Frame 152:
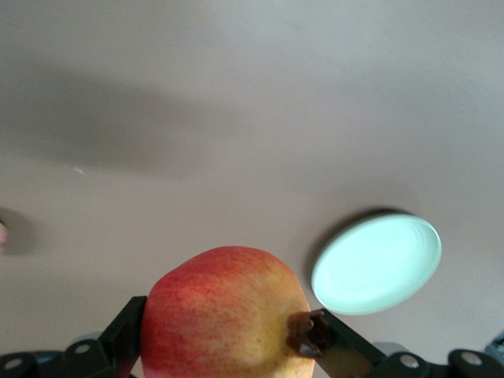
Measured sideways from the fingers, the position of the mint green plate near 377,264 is 22.9cm right.
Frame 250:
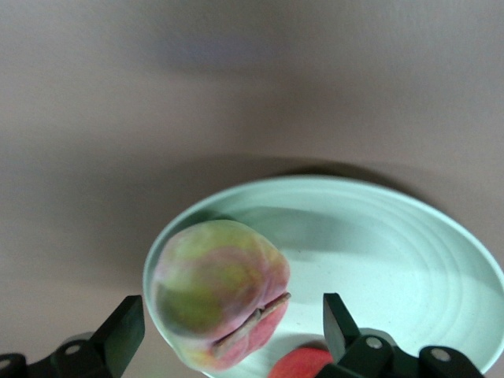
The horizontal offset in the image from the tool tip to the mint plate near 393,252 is 9.2cm right.
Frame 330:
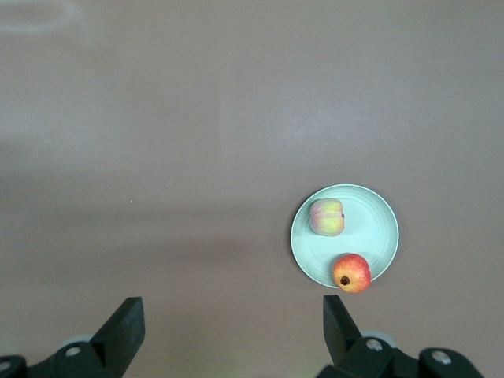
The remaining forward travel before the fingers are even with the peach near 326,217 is 41.3cm.
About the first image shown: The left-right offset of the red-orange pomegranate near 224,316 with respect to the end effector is 0.1cm left.
